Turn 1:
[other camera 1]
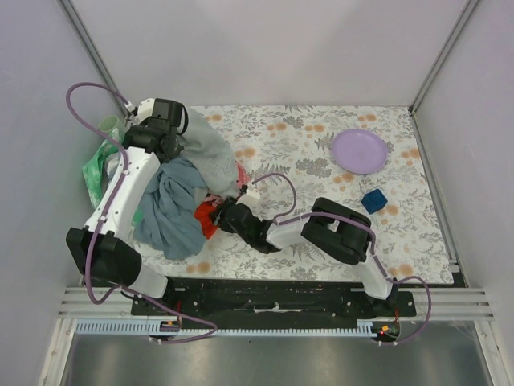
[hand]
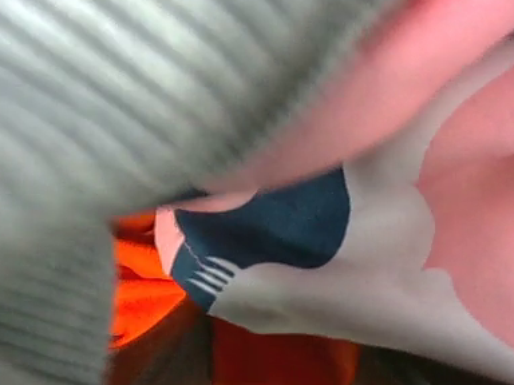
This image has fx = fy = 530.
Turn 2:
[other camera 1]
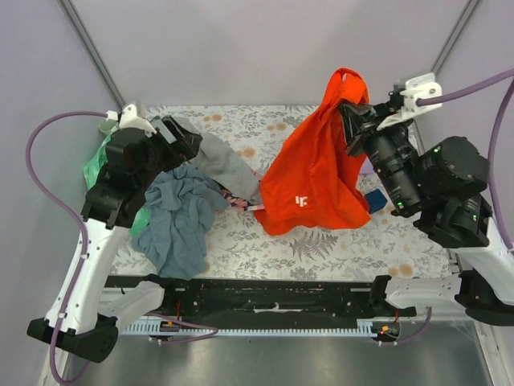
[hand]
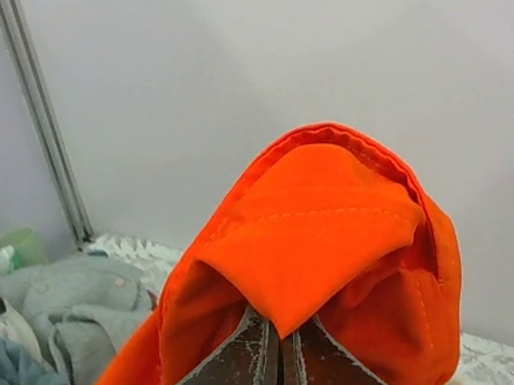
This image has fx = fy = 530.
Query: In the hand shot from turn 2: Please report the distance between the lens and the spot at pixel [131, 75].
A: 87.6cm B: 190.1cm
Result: A
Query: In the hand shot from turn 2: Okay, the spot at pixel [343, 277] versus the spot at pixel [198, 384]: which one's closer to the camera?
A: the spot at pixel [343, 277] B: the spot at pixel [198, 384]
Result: B
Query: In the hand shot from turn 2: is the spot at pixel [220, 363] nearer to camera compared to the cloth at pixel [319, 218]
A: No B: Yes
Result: B
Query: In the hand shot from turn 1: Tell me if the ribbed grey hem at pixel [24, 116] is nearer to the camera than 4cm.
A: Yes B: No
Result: B
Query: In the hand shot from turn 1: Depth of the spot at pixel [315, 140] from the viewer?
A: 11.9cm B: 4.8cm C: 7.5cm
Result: C
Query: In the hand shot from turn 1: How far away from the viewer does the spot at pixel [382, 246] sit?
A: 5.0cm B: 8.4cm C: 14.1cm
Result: B
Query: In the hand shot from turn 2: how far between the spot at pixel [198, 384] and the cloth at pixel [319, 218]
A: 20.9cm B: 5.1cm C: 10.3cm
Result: B
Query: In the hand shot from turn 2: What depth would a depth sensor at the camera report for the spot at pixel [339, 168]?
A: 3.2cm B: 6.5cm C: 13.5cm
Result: C
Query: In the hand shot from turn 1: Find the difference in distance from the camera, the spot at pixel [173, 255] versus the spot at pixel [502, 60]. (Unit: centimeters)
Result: 2.5cm
